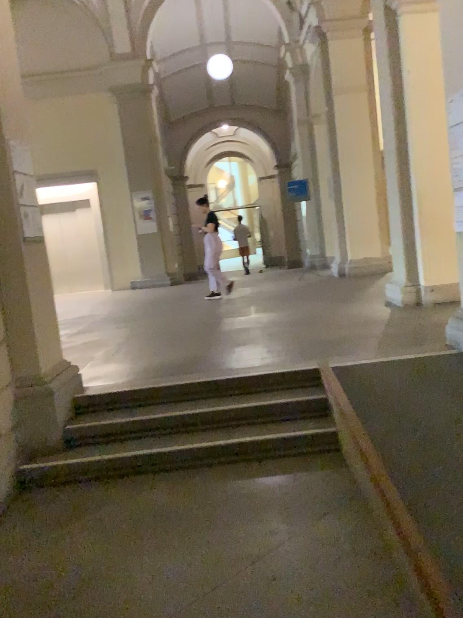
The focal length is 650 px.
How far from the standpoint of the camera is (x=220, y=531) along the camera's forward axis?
10.5 ft

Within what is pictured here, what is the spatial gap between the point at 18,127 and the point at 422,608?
384 centimetres

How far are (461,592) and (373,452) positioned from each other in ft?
3.39

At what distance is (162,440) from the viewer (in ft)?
14.4

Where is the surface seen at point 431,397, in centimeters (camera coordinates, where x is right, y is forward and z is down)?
(120, 388, 53)

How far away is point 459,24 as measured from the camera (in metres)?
4.23

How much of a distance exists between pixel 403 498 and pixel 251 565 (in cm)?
73

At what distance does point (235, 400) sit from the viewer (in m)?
4.67

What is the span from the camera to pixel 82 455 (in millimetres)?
4288

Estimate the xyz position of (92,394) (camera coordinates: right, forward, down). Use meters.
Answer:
(-1.03, 4.86, 0.63)

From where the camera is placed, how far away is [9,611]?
275 centimetres

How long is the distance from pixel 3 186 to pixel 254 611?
9.85 feet

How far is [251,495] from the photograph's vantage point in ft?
11.8

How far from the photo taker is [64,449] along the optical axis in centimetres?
442

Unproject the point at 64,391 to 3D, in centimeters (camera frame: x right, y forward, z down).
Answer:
(-119, 469, 59)

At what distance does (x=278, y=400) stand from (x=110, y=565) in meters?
1.84

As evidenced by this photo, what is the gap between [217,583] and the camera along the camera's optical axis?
9.01 feet
